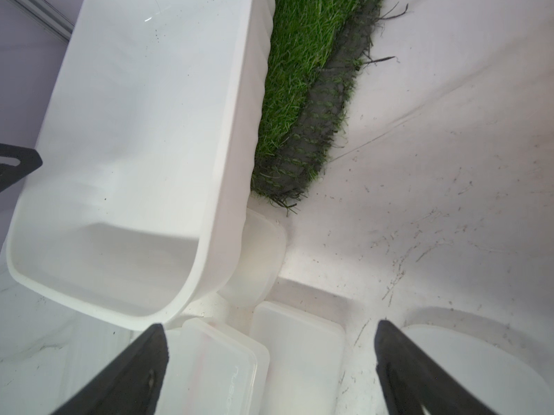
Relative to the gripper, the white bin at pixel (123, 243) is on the left.
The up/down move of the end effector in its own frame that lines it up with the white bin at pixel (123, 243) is 6.9 centimetres down.
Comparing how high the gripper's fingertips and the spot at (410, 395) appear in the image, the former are higher.
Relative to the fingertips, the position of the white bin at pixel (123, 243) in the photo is higher.
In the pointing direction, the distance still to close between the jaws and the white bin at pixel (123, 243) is 15.3 centimetres.
